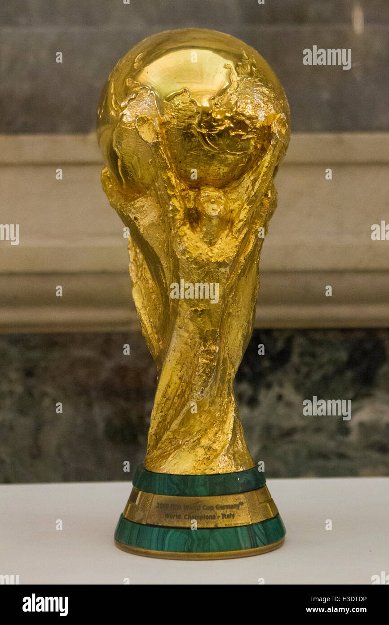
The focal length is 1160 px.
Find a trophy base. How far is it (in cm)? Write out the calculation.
Location: (200, 517)
Edge pixels: (120, 518), (280, 517)
Span in pixels = √((280 - 120)² + (518 - 517)²) = 160 px
True span ≈ 11.1 cm
Distance from the camera = focal length · true span / span in pixels = 1160 · 11.1 / 160 = 80.5 cm
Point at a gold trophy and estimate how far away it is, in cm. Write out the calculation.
Location: (195, 275)
Edge pixels: (191, 28), (198, 557)
Span in pixels = √((198 - 191)² + (557 - 28)²) = 529 px
True span ≈ 37.0 cm
Distance from the camera = focal length · true span / span in pixels = 1160 · 37.0 / 529 = 81.1 cm
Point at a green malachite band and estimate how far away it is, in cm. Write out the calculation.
Location: (200, 537)
Edge pixels: (115, 538), (283, 535)
Span in pixels = √((283 - 115)² + (538 - 535)²) = 168 px
True span ≈ 11.6 cm
Distance from the camera = focal length · true span / span in pixels = 1160 · 11.6 / 168 = 80.1 cm
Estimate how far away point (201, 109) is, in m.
0.788
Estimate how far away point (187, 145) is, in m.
0.796
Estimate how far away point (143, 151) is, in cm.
80.3
